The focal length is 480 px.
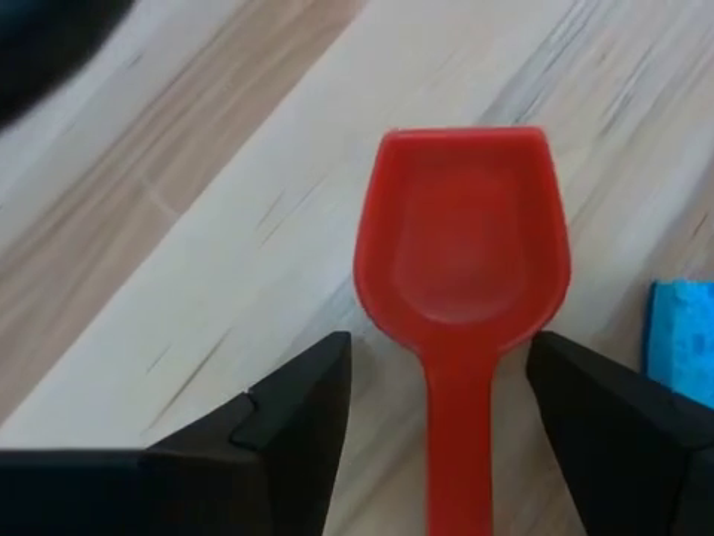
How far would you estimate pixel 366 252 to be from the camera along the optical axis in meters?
0.087

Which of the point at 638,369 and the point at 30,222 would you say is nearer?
the point at 638,369

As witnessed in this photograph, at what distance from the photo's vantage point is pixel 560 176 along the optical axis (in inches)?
4.19

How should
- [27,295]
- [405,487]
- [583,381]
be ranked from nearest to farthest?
[583,381], [405,487], [27,295]

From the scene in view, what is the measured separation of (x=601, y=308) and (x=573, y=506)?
0.138ft

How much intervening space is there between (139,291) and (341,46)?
3.00 inches

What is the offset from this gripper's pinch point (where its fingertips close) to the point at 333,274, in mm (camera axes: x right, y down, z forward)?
(-25, -19, 3)

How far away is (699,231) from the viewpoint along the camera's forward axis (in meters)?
0.100

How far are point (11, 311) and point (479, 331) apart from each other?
0.110m

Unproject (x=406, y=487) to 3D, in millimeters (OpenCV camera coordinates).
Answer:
(11, 47, 101)

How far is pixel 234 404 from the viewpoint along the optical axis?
72 millimetres

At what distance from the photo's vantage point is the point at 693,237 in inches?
3.92

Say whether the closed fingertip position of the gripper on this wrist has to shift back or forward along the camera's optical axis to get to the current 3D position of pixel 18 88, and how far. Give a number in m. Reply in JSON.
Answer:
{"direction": "forward", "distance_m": 0.024}

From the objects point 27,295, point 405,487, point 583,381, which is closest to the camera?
point 583,381

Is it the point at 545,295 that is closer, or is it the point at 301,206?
the point at 545,295

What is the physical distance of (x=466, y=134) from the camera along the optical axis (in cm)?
8.3

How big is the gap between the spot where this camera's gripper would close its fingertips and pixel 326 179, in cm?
5.0

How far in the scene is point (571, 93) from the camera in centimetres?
10.9

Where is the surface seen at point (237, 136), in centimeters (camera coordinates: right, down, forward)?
(-2.9, -3.2, 12.0)

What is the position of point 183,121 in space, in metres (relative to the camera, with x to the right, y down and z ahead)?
(-0.042, -0.036, 0.123)

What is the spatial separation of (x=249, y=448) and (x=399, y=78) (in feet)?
0.300

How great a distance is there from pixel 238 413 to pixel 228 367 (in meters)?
0.044

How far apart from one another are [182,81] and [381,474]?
0.346 ft

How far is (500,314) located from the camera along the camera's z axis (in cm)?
8.4

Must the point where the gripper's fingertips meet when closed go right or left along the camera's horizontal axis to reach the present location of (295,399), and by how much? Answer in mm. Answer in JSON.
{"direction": "left", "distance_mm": 30}

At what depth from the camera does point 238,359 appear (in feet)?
0.364
